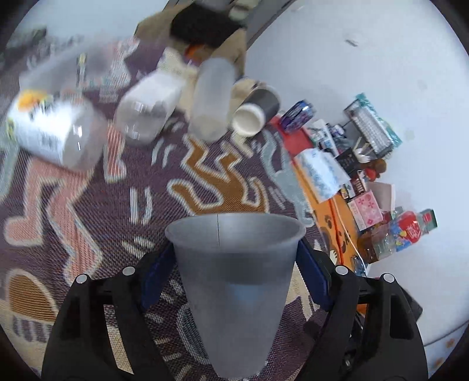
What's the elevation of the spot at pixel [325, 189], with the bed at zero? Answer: It's 3.5 cm up.
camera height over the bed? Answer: The camera is at 18.2 cm.
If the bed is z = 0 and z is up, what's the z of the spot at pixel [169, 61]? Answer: It's 2.2 cm up.
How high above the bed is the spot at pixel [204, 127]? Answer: It's 2.7 cm up.
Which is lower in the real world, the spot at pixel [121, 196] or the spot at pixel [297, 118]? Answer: It's the spot at pixel [121, 196].
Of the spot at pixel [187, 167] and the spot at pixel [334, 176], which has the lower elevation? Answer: The spot at pixel [187, 167] is lower.
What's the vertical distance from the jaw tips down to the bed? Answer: The tips are 7.8 cm up.
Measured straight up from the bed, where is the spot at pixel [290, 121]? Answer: Its height is 3.5 cm.
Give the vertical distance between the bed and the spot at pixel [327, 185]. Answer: It's 4.4 cm up.
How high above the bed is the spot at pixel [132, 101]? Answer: Its height is 5.4 cm.
